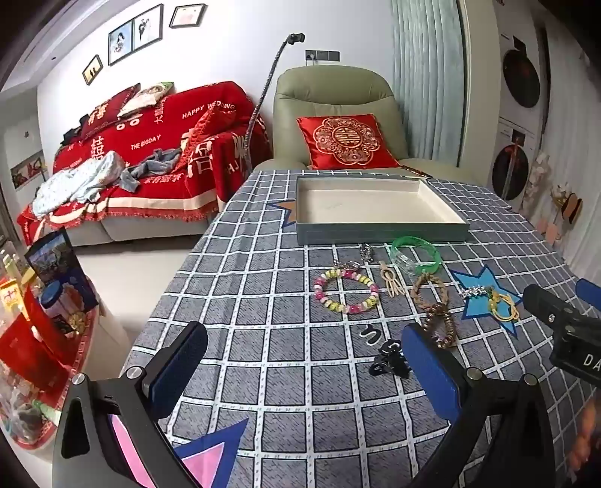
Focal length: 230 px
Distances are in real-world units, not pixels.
the spot at pixel [282, 144] / the spot at pixel [370, 163] distance ... 496 millimetres.
more remote of the spot at pixel [208, 441] and the spot at pixel [284, 61] ... The spot at pixel [284, 61].
the spot at pixel [207, 70]–the spot at pixel [284, 61] distance ... 620 millimetres.
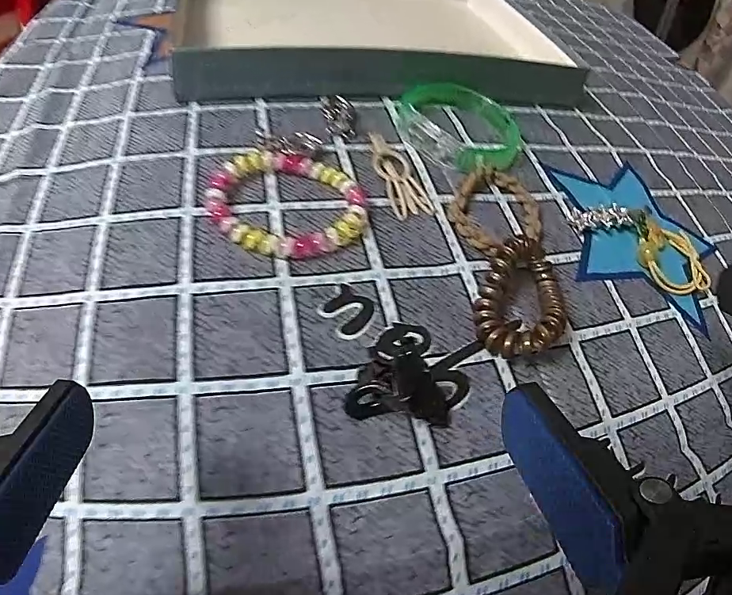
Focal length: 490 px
the spot at pixel [226, 116] / the spot at pixel [568, 512] distance ... 252 millimetres.
more remote of the spot at pixel [287, 78] and the spot at pixel [533, 331] ... The spot at pixel [287, 78].
the spot at pixel [228, 150]–the spot at pixel [533, 331] distance ... 170 millimetres.
